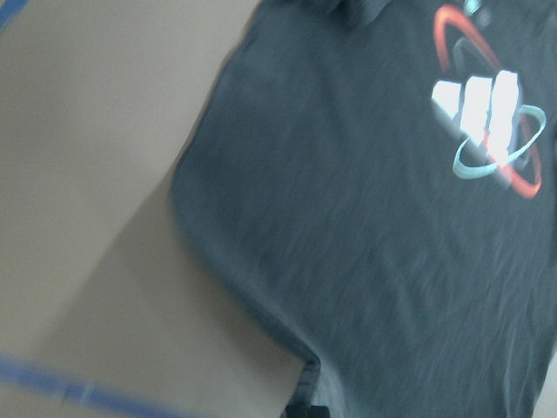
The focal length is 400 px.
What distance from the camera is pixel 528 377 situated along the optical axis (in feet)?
1.664

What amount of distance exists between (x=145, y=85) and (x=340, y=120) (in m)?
0.163

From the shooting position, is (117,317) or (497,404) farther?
(497,404)

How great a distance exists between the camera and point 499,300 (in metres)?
0.479

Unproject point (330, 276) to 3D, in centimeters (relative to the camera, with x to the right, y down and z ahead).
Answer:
(4.4, 5.6, 34.9)

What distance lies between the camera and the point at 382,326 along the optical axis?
375 mm

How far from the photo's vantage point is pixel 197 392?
12.24 inches

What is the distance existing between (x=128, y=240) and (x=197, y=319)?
79 mm

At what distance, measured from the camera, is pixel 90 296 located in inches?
10.77

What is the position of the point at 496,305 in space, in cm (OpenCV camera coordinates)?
(25.6, 11.1, 47.7)

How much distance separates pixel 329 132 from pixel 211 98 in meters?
0.107

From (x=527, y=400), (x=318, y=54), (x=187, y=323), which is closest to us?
(x=187, y=323)

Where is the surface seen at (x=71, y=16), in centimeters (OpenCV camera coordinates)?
(-13.1, -12.3, 25.6)

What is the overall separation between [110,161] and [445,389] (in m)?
0.389

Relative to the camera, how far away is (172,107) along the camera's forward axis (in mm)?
287

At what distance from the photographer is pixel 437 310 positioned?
1.370 ft

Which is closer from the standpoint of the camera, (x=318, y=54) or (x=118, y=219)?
(x=118, y=219)

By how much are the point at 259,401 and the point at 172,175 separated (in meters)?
0.198

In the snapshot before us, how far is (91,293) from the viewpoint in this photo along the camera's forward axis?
274 millimetres

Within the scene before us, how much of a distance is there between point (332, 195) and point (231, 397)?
186 mm

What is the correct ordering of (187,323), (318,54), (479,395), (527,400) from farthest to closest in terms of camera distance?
(527,400)
(479,395)
(318,54)
(187,323)

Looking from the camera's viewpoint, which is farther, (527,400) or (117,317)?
(527,400)

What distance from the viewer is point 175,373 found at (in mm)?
302
